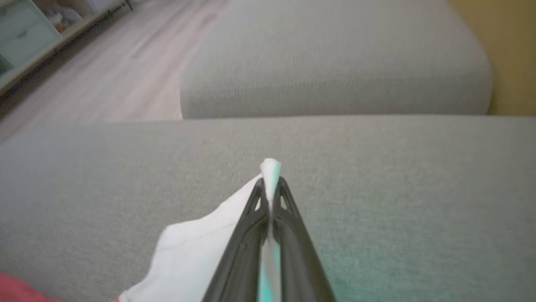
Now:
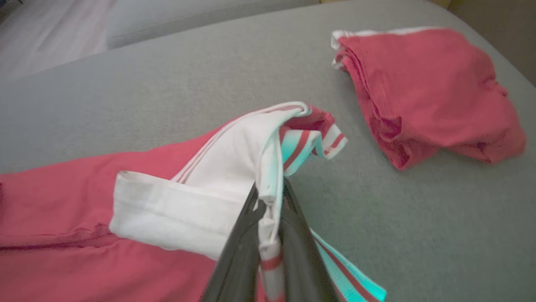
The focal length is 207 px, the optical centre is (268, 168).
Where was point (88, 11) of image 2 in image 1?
[183, 27]
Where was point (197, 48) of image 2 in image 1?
[315, 206]
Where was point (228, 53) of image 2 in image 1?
[390, 263]
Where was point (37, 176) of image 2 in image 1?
out of view
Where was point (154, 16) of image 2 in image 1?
[244, 74]
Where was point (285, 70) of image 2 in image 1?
out of view
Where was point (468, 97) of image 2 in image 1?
out of view
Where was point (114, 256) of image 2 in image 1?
out of view
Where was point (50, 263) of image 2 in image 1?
out of view
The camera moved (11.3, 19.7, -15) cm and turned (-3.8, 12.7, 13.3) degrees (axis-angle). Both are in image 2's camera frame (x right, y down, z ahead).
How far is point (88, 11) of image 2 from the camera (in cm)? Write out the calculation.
In image 1: (183, 27)
Lens distortion: too large to triangulate
Depth by eye ≈ 143.2 cm
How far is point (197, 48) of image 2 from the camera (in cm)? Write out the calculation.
In image 1: (315, 206)
Lens distortion: small
Corrected for the turn = (315, 206) rotated by (3.8, -12.7, -13.3) degrees = (274, 185)
Disparity in y = 185 - 48 = 137 px
Pixels from centre = 185 - 168 = 17 px
Depth = (focal length * move down - pixels from centre * move ahead) / disparity = (207 * 19.7 - 17 * (-15)) / 137 = (4077.9 - (-255)) / 137 = 4332.9 / 137 = 31.6 cm
